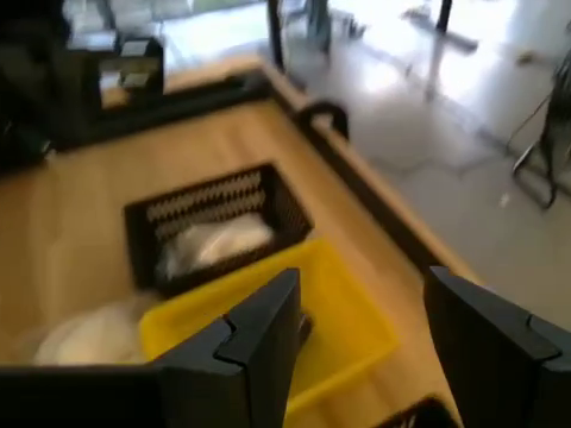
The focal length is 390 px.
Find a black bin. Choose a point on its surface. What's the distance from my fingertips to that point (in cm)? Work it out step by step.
Where the fingertips would meet: pixel (369, 279), depth ~ 10.9 cm
Black bin: pixel (251, 190), depth ~ 41.5 cm
Forward = object depth - fingertip depth = 41.5 - 10.9 = 30.6 cm
Right of the fingertips ~ -9.8 cm
Down from the fingertips ~ -4.3 cm
Total distance = sqrt(forward**2 + right**2 + down**2) = sqrt(30.6**2 + (-9.8)**2 + (-4.3)**2) = 32.4 cm
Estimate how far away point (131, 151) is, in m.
0.519
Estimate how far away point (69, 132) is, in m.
0.254
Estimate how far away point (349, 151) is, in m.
0.495
